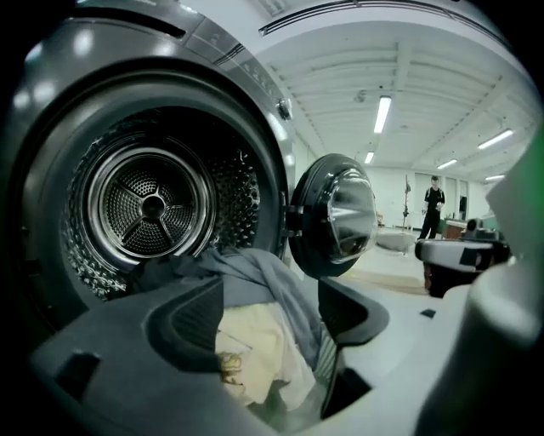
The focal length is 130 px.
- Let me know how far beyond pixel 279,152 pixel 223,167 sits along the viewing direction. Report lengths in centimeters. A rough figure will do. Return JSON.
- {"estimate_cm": 22}
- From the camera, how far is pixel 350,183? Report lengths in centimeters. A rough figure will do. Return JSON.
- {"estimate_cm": 37}
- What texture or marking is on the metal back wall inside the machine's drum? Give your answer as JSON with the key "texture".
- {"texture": "perforated with many small holes"}
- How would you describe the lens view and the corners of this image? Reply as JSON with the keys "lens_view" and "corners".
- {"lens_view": "wide-angle fisheye", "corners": "dark"}
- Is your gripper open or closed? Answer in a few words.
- It looks open.
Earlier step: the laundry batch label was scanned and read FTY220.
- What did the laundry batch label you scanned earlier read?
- The laundry batch label read FTY220.
